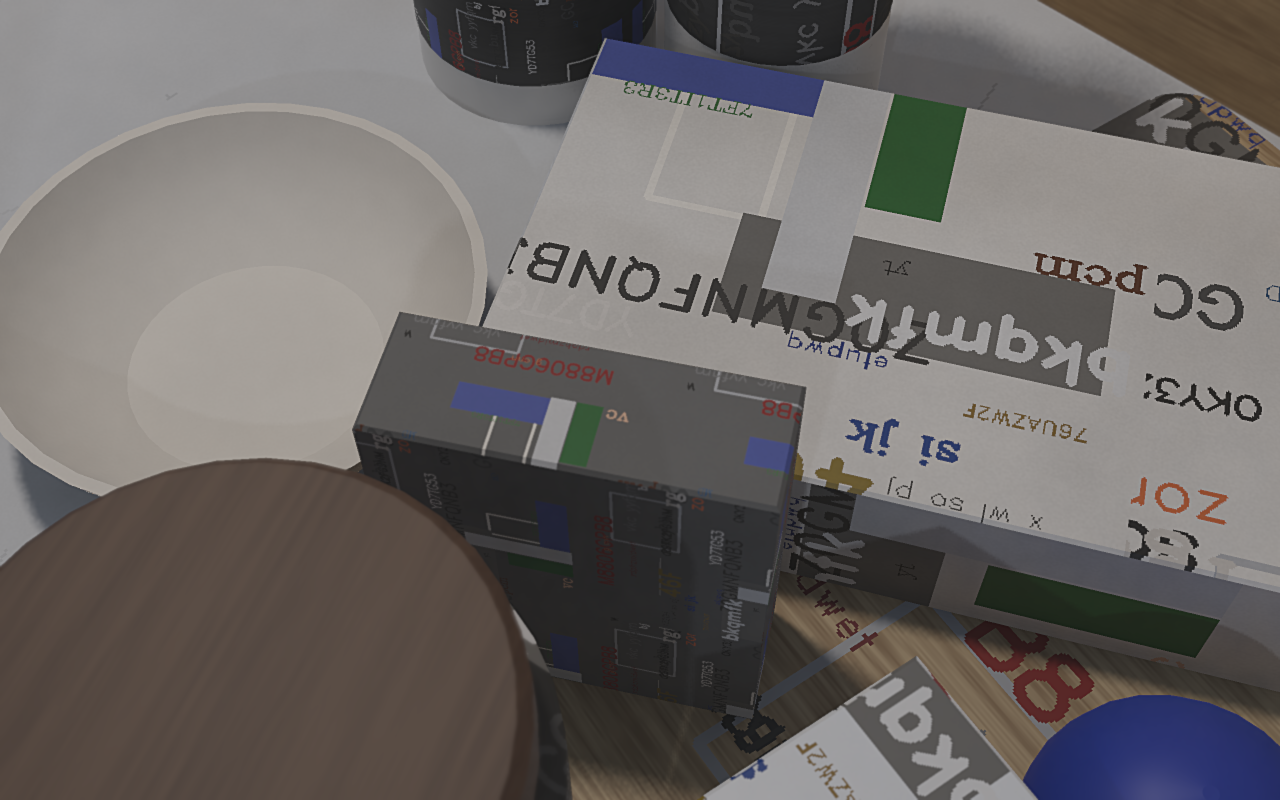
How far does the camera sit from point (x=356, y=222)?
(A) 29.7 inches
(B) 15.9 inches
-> (B) 15.9 inches
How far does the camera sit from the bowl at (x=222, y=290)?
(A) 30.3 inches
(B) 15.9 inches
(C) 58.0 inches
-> (B) 15.9 inches
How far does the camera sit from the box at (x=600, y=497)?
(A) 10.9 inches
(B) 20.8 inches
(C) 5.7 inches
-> (A) 10.9 inches
